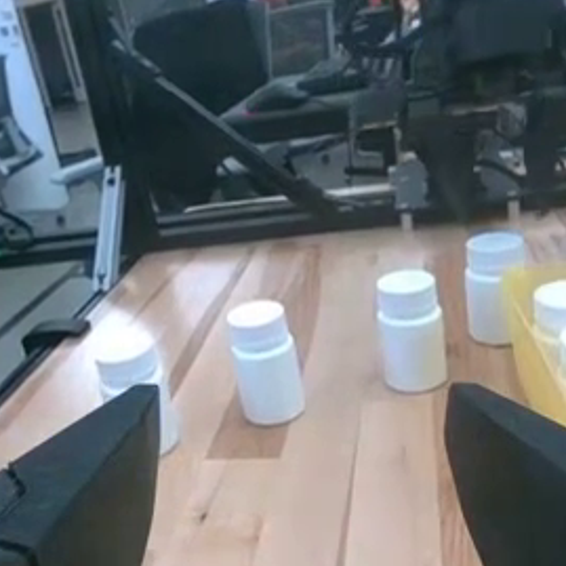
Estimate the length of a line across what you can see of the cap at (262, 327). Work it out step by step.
Actual size ~ 3.4 cm
Edge pixels: (230, 327), (287, 327)
Size in pixels = 287 - 230 = 57 px
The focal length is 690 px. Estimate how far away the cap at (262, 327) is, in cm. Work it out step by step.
Depth = focal length * actual size / size in pixels = 690 * 3.4 / 57 = 41.2 cm
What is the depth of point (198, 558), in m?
0.33
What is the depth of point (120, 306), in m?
0.67
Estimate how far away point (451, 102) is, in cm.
44.3
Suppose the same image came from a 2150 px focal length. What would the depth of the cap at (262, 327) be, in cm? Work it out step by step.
Depth = focal length * actual size / size in pixels = 2150 * 3.4 / 57 = 128.2 cm
